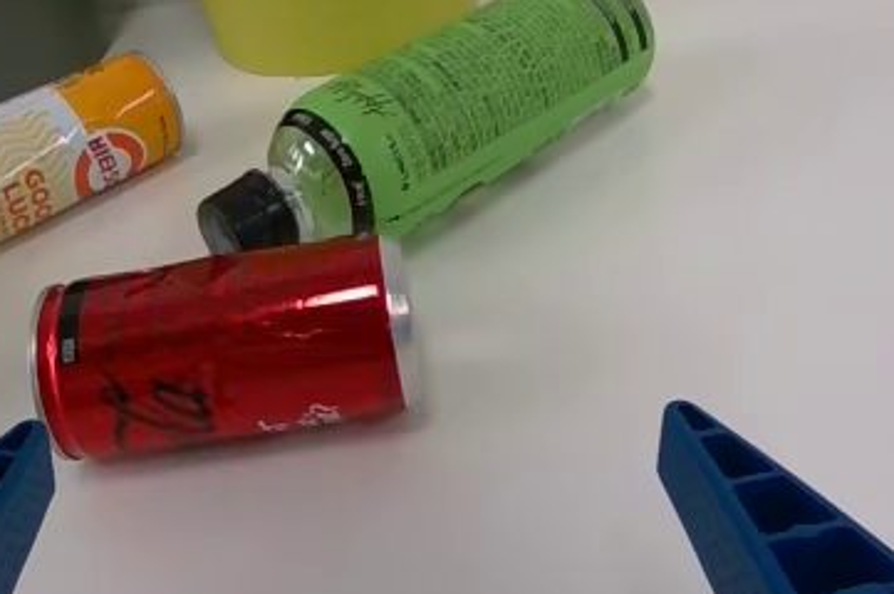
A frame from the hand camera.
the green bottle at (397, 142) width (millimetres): 58
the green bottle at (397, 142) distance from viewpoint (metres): 0.334
